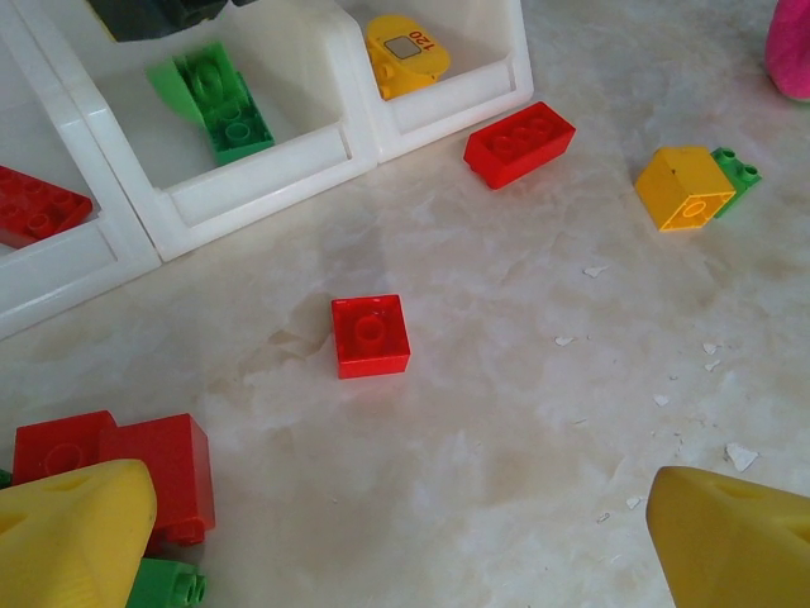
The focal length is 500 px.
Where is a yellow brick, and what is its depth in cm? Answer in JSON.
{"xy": [681, 186], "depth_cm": 28.3}
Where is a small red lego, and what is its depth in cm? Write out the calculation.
Pixel: (529, 138)
Opposite edges: (506, 118), (532, 170)
Size in pixels = sqrt((532 - 506)**2 + (170 - 118)**2) = 58 px
Actual size ~ 3.6 cm
Depth = focal length * actual size / size in pixels = 500 * 3.6 / 58 = 31.0 cm
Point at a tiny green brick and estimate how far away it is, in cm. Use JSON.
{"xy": [743, 176], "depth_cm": 29.1}
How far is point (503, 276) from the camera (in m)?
0.27
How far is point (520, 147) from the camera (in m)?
0.30
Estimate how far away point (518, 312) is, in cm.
26.4
